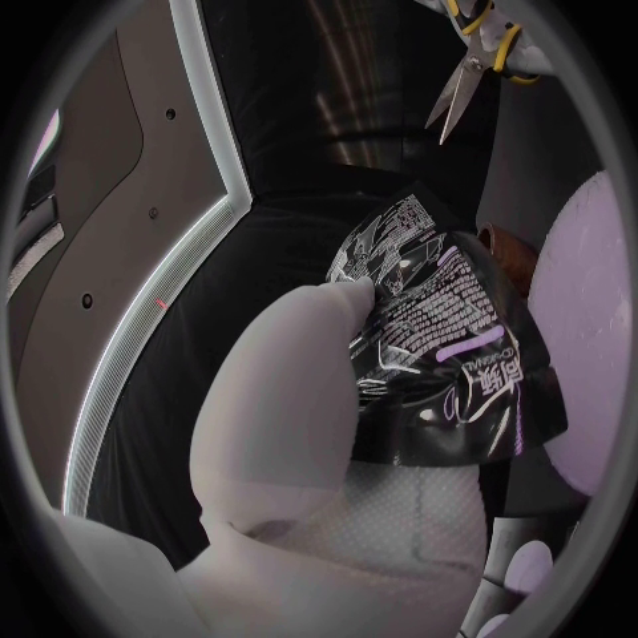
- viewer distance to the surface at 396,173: 97 centimetres
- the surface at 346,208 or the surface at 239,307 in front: The surface at 239,307
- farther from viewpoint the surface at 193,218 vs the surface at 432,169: The surface at 193,218
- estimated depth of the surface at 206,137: 92 centimetres
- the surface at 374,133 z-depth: 85 centimetres
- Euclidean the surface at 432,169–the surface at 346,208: 62 centimetres
